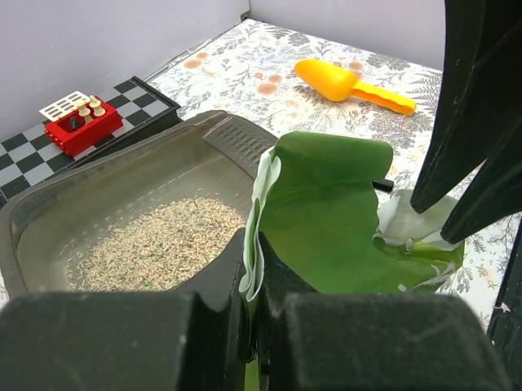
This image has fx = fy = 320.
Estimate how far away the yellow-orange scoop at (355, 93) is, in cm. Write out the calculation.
Physical size ≈ 21.1 cm
Opposite edges: (295, 65), (399, 113)
Apparent size = √((399 - 295)² + (113 - 65)²) = 115 px
Depth = focal length · physical size / apparent size = 320 · 21.1 / 115 = 58.7 cm
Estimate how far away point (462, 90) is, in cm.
13.6
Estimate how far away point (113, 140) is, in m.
0.52
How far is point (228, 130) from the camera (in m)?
0.45
